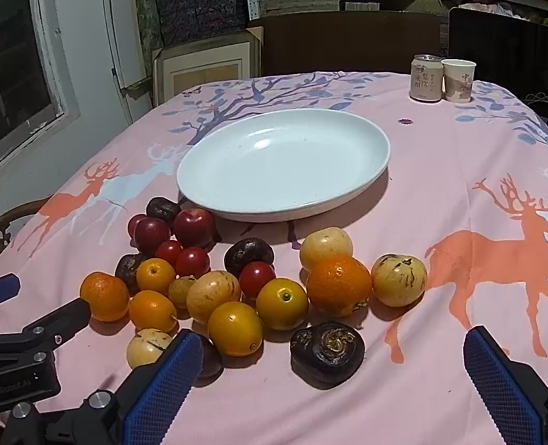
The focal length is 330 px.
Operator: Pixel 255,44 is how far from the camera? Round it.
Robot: Around 1.39 m.
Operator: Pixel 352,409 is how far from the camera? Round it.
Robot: Around 0.17 m.
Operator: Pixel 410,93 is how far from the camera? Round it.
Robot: Around 0.58 m.
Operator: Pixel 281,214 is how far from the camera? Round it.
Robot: Around 0.29 m.
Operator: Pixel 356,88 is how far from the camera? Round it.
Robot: Around 0.65 m.
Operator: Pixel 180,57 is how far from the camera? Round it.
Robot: Around 1.53 m.
